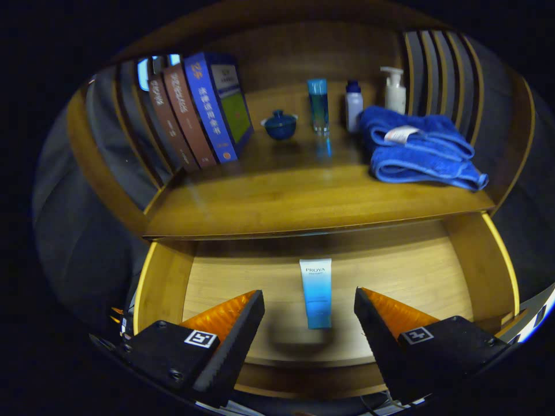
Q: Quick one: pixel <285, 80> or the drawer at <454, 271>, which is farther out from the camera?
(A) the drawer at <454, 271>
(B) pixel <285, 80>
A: (B)
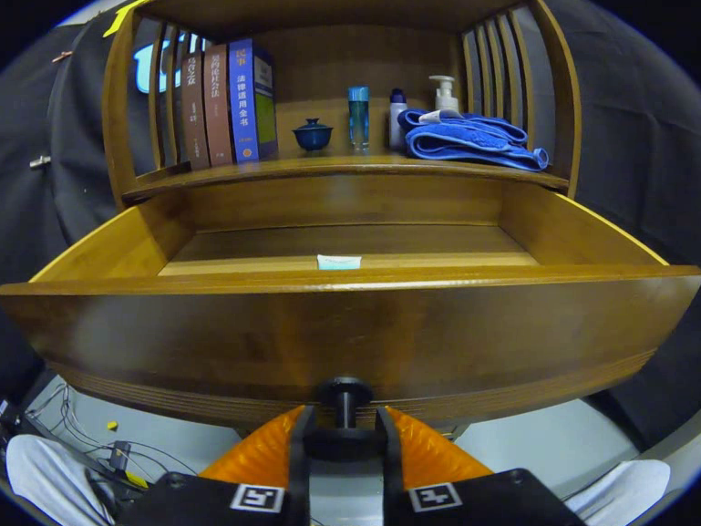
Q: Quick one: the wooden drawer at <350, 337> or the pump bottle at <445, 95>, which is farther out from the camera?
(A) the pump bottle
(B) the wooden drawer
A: (A)
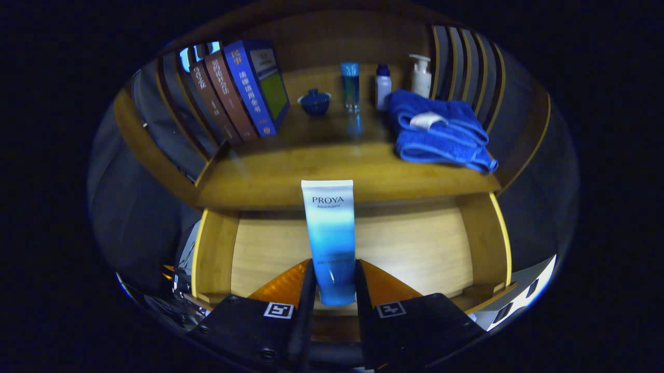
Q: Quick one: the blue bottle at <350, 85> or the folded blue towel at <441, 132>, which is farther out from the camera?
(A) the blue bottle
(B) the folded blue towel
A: (A)
